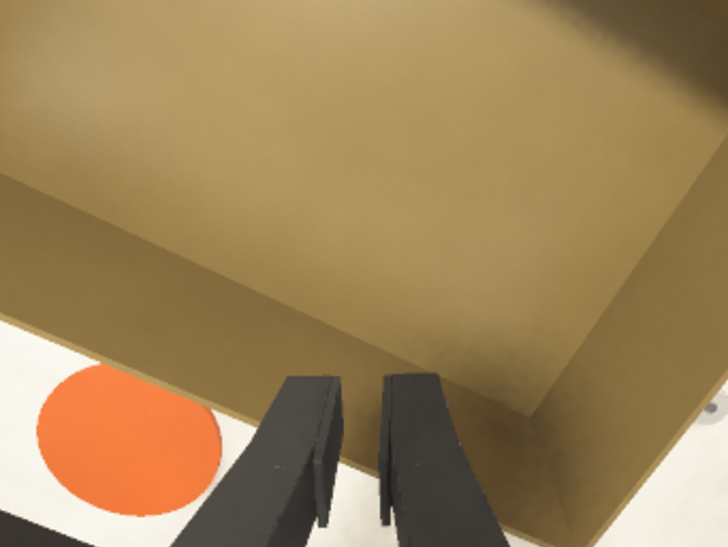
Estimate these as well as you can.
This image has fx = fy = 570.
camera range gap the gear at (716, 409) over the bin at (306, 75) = 4 centimetres
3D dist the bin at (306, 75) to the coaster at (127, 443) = 20 centimetres
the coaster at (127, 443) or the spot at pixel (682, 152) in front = The spot at pixel (682, 152)
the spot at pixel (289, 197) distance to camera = 24 centimetres
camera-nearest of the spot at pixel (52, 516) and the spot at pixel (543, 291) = The spot at pixel (543, 291)
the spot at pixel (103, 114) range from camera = 24 centimetres
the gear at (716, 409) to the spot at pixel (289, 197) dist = 22 centimetres
